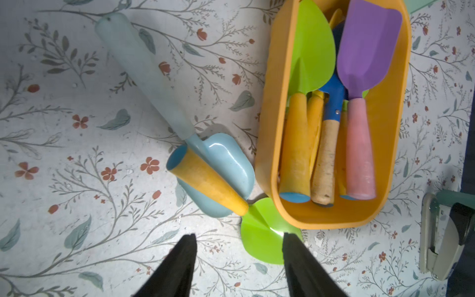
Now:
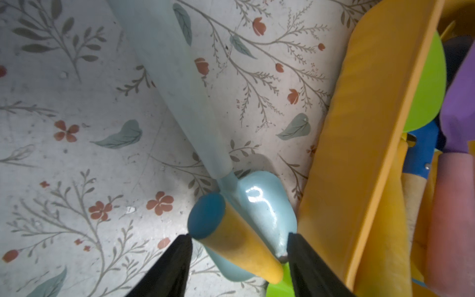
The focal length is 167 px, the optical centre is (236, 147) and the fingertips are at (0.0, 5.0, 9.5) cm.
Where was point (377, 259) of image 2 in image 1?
[286, 165]
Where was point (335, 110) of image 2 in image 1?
[265, 83]
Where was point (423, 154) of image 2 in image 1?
[334, 104]
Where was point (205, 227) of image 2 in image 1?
[175, 162]
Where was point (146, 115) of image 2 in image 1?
[131, 105]
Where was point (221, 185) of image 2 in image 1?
[188, 143]
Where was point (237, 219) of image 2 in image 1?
[197, 158]
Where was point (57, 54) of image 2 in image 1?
[69, 72]
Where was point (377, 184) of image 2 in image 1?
[278, 119]
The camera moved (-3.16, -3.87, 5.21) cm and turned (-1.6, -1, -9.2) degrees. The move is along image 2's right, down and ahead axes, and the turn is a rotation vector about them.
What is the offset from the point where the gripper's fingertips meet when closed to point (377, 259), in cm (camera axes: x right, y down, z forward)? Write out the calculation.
Match in image 1: (286, 165)
Lens distortion: small
With the camera's turn undone = (286, 165) rotated by (1.6, 1, 9.2) degrees = (286, 168)
Parallax in x = 286 − 377 = -91 px
Pixels from centre = 286 − 236 = 50 px
Depth = (focal length × move right − pixels from centre × move ahead) ÷ parallax = (167 × (-3.16) − 50 × 5.21) ÷ (-91) = (-527.72 − 260.5) ÷ (-91) = -788.22 ÷ (-91) = 8.7 cm
Right of the camera ≈ 7.3 cm
Down from the camera ≈ 5.5 cm
Offset = (right, down, depth) − fingertips = (7.3, 5.5, 8.7) − (0.0, 5.0, 9.5) = (7.3, 0.5, -0.8) cm
Between the fingers? no
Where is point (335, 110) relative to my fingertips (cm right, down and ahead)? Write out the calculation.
Match in image 1: (265, 83)
Lens distortion: small
With the camera's turn undone = (265, 83) rotated by (1.6, 1, 9.2) degrees = (279, 83)
Parallax in x = 279 − 335 = -56 px
Pixels from centre = 279 − 236 = 43 px
Depth = (focal length × move right − pixels from centre × move ahead) ÷ parallax = (167 × (-3.16) − 43 × 5.21) ÷ (-56) = (-527.72 − 224.03) ÷ (-56) = -751.75 ÷ (-56) = 13.4 cm
Right of the camera ≈ 7.9 cm
Down from the camera ≈ -2.8 cm
Offset = (right, down, depth) − fingertips = (7.9, -2.8, 13.4) − (0.0, 5.0, 9.5) = (7.9, -7.8, 3.9) cm
Between the fingers? no
